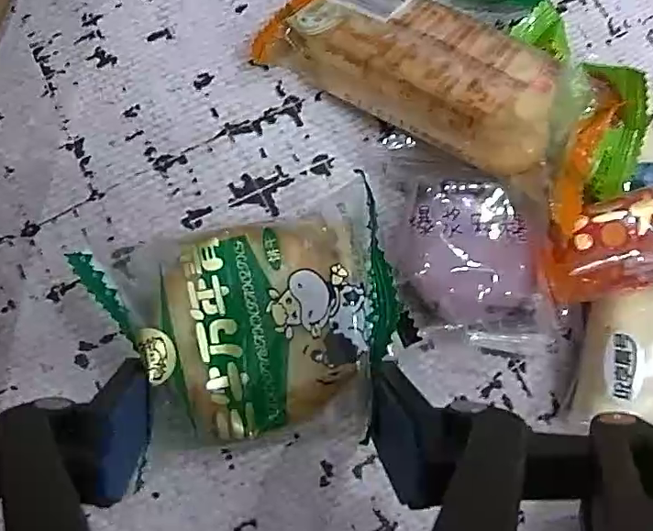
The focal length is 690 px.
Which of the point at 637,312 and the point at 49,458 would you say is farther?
the point at 637,312

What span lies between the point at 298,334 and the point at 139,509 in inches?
2.57

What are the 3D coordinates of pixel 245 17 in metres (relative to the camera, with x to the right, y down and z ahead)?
(-0.024, -0.076, 0.200)

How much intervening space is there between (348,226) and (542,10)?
0.311 feet

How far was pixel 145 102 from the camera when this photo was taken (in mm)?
189

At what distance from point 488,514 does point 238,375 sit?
0.246 feet

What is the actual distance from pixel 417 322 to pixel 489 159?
4.8cm

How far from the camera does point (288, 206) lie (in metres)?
0.187

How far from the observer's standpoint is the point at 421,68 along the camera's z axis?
16.7 centimetres

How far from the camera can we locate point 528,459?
0.300 ft

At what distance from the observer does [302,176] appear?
0.190 m

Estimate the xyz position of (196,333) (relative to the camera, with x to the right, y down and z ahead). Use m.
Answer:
(-0.027, 0.014, 0.139)

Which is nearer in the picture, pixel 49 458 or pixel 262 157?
pixel 49 458

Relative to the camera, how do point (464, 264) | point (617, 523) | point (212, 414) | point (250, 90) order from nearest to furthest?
point (617, 523) → point (212, 414) → point (464, 264) → point (250, 90)

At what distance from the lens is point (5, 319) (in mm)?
168

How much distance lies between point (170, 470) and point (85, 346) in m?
0.039

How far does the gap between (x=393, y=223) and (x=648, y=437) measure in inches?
4.41

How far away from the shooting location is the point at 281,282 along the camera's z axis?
5.63 inches

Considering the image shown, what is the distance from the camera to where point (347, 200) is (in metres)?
0.190

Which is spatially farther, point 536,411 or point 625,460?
point 536,411

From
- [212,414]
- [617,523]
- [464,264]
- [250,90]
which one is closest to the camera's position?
[617,523]

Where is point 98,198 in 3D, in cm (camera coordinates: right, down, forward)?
(-6.3, -1.8, 18.0)

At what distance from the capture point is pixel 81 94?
0.188 meters
